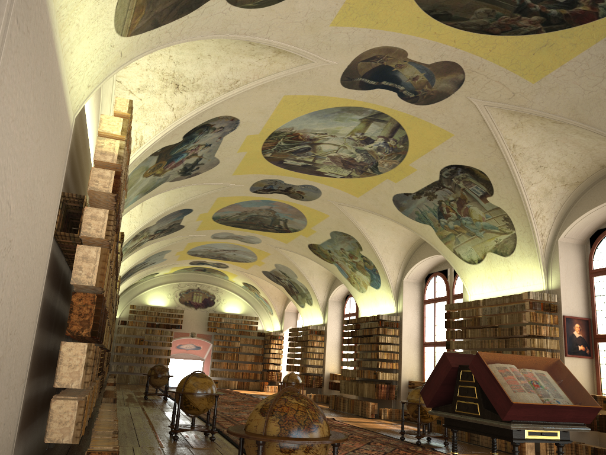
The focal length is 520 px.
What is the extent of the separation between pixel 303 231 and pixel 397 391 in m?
7.42

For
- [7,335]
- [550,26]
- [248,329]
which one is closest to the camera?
[7,335]

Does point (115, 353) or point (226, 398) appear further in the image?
point (115, 353)

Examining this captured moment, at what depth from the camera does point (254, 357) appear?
35235 millimetres

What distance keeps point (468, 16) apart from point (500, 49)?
1.09m

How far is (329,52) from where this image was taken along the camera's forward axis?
9632mm

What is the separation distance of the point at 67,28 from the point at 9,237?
6.41 ft

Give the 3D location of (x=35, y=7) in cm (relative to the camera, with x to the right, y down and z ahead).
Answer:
(-174, -150, 342)

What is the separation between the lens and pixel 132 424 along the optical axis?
13.1 m

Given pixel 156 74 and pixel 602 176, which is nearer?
pixel 156 74

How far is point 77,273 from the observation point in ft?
19.7

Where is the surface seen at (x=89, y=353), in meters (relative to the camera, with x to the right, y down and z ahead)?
(-2.39, 1.29, 5.86)

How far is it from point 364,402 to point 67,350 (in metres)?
15.5

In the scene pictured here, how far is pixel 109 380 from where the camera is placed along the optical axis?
23.4 meters

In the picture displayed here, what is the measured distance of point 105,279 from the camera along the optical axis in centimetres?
637

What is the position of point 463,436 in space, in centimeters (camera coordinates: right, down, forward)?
(427, 529, 1396)

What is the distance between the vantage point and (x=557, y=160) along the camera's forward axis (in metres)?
12.2

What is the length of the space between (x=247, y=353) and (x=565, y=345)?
25.8 meters

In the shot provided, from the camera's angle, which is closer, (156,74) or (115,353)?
(156,74)

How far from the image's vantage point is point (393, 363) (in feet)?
65.2

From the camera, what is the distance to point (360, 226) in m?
19.3

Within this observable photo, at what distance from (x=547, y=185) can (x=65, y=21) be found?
38.2ft

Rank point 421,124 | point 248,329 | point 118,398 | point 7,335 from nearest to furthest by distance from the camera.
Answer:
point 7,335 < point 421,124 < point 118,398 < point 248,329
